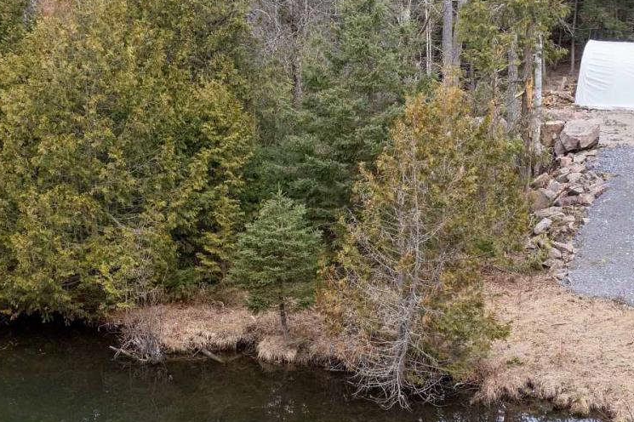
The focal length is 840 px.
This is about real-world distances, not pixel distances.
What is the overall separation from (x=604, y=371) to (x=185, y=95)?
11.5m

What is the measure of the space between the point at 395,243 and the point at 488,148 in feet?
8.01

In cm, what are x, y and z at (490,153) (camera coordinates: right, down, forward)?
(319, -104, 1548)

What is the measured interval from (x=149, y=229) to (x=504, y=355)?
27.9 feet

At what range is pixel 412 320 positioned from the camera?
50.0 ft

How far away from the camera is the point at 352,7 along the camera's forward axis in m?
19.3

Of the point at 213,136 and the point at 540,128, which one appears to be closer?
the point at 213,136

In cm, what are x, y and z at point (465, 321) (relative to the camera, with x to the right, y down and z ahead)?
(271, 202, 1518)

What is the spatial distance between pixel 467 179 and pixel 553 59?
11933mm

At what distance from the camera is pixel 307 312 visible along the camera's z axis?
19.4m

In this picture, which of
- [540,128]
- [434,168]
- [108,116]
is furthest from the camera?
[540,128]

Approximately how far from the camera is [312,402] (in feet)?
55.0

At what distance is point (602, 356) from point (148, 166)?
10955 millimetres

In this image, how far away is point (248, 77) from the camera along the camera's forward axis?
22.4 metres

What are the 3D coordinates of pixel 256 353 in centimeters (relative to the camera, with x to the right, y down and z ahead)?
(-138, 326, 1896)

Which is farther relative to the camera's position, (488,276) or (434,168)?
(488,276)

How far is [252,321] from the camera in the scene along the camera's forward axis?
19.6 metres

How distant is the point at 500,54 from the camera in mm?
22340

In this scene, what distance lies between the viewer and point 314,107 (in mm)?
19546

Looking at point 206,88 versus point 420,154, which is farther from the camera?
point 206,88

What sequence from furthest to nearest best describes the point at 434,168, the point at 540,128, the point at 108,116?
the point at 540,128 → the point at 108,116 → the point at 434,168

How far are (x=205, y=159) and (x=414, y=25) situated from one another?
748cm

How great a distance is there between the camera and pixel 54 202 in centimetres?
1914
